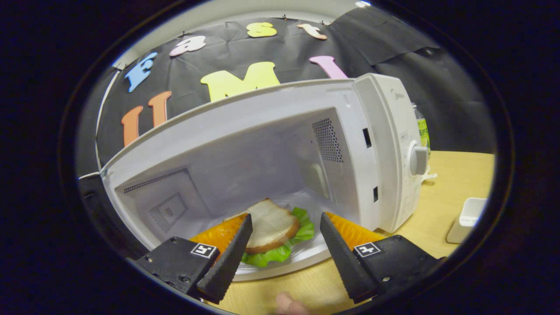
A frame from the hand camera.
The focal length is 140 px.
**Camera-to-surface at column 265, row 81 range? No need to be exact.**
0.49 m

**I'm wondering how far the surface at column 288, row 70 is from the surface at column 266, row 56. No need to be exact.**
0.16 m

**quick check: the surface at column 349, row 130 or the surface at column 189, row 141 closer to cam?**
the surface at column 189, row 141

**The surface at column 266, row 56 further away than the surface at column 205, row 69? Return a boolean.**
true

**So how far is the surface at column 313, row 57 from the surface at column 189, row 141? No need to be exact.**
0.77 m

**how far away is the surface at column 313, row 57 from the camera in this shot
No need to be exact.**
0.53 m

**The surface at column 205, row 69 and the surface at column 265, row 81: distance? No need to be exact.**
0.31 m

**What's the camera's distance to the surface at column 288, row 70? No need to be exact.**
0.52 m

